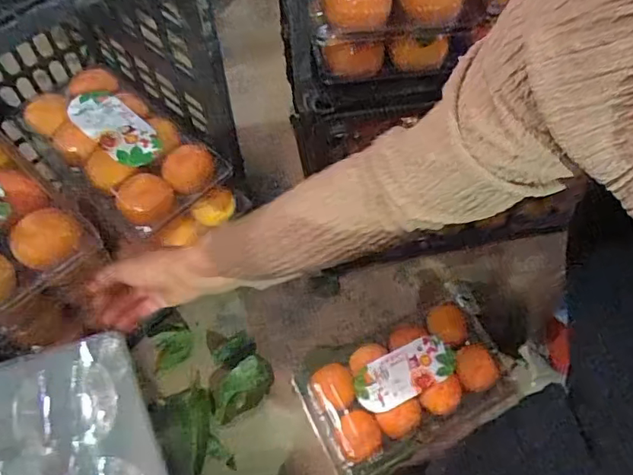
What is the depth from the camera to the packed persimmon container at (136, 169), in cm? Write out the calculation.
Edge pixels: (72, 77), (194, 238)
Actual span parallel to the image plane ≈ 24.7 cm
Span in the image = √((194 - 72)² + (238 - 77)²) = 202 px
Focal length ≈ 520 px
Depth = focal length × actual span / span in the image = 520 × 24.7 / 202 = 63.6 cm
